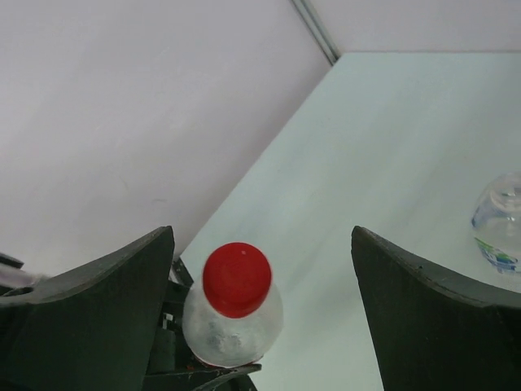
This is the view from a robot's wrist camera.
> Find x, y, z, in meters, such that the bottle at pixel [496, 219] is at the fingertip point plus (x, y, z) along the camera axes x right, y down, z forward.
(0.199, 0.002, 0.117)
